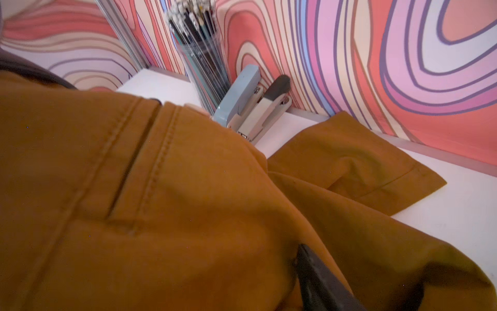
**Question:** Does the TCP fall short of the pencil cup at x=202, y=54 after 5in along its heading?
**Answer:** yes

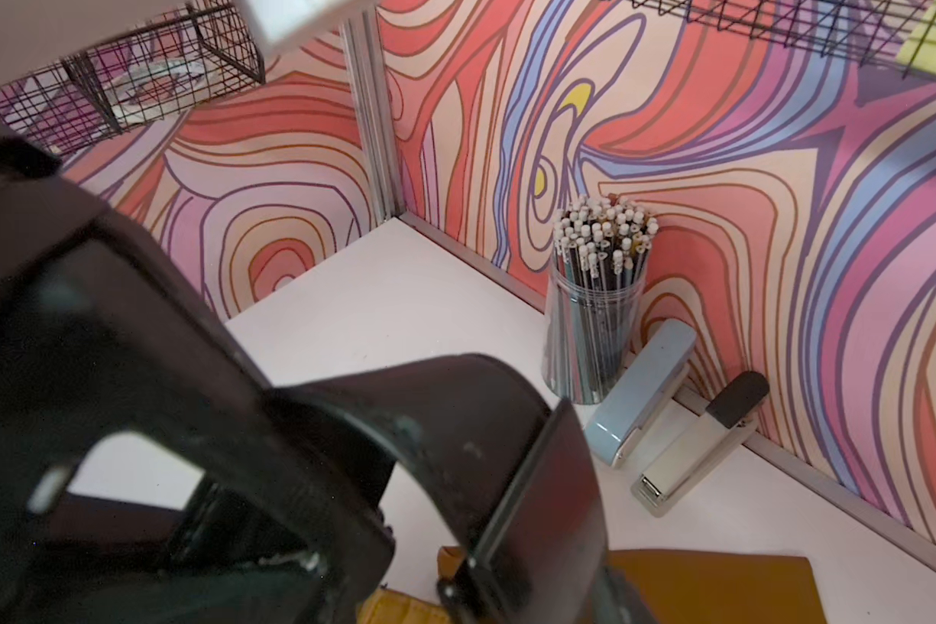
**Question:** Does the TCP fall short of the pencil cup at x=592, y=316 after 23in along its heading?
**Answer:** no

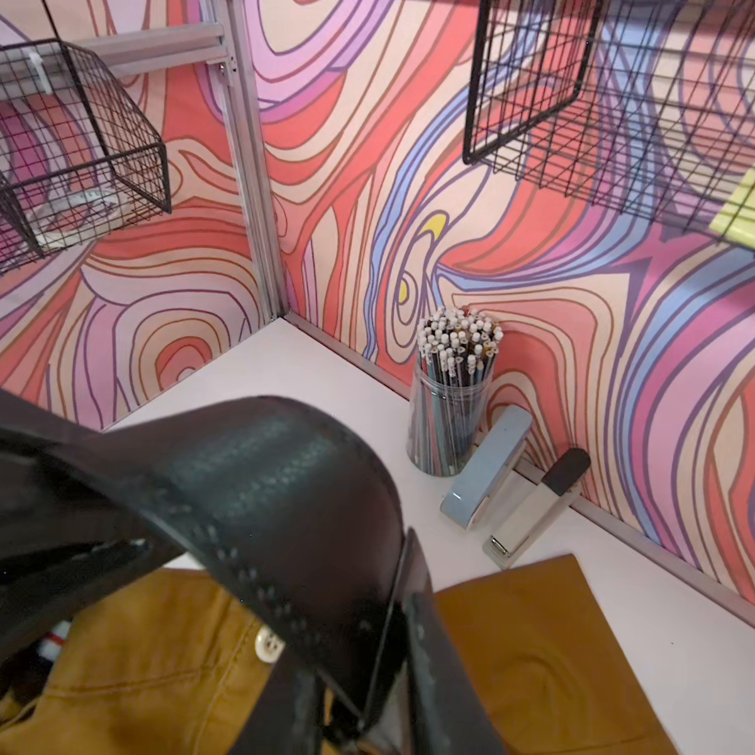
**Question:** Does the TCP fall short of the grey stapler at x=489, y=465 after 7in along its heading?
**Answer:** yes

